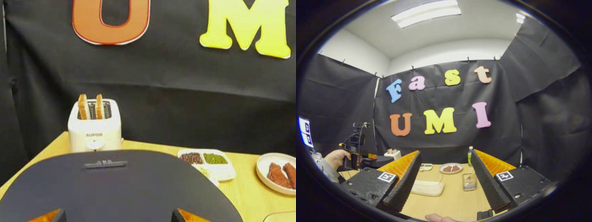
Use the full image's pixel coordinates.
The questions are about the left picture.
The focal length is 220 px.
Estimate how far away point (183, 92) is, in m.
0.717
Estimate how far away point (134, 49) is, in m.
0.678
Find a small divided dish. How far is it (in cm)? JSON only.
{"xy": [208, 160], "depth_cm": 58.2}
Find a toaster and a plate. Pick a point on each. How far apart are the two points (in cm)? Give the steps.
Toaster: at (94, 124), depth ≈ 45.4 cm
Plate: at (285, 174), depth ≈ 49.8 cm
Gap across the image ≈ 54.1 cm
Depth gap = 49.8 − 45.4 = 4.4 cm
Total distance = √(gap across the image² + depth gap²) = √(54.1² + 4.4²) = 54.3 cm
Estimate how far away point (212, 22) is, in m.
0.605
